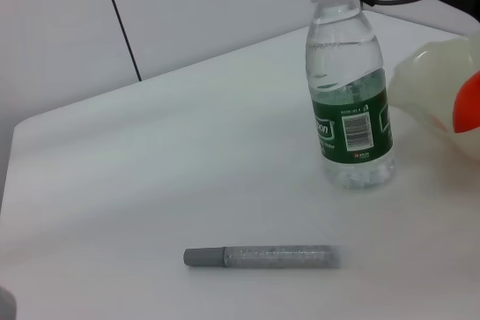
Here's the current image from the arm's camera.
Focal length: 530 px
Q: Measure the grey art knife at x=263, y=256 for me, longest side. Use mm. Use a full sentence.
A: The overall length of the grey art knife at x=263, y=256 works out to 114 millimeters.
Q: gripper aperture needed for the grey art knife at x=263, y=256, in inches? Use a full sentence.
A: Width-wise, the grey art knife at x=263, y=256 comes in at 0.6 inches.
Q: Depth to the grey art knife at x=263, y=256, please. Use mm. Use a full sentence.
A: The distance from the camera to the grey art knife at x=263, y=256 is 379 millimeters.
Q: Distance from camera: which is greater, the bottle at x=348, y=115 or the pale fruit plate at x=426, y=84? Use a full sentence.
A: When the bottle at x=348, y=115 and the pale fruit plate at x=426, y=84 are compared by camera distance, the farther is the pale fruit plate.
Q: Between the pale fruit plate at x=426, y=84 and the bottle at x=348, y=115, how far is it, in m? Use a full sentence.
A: distance from the bottle at x=348, y=115 to the pale fruit plate at x=426, y=84 is roughly 0.152 meters
